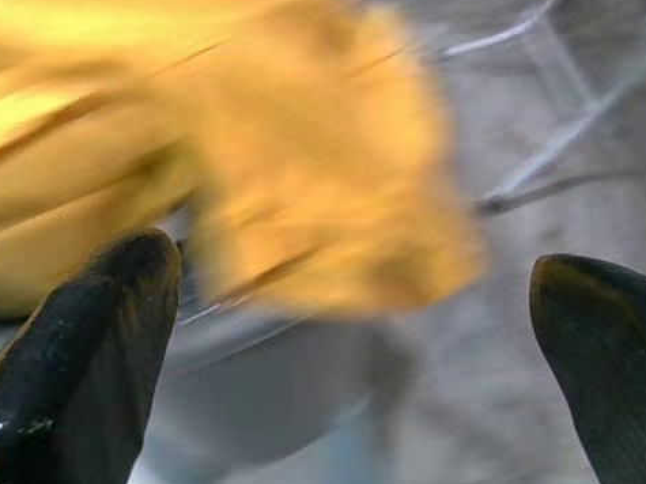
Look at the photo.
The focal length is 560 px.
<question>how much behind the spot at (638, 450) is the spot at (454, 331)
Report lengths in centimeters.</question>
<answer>82.6</answer>
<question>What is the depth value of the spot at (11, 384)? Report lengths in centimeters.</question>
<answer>6.0</answer>
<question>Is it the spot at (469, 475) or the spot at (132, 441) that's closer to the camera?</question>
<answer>spot at (132, 441)</answer>
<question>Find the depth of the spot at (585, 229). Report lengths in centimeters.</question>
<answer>98.5</answer>
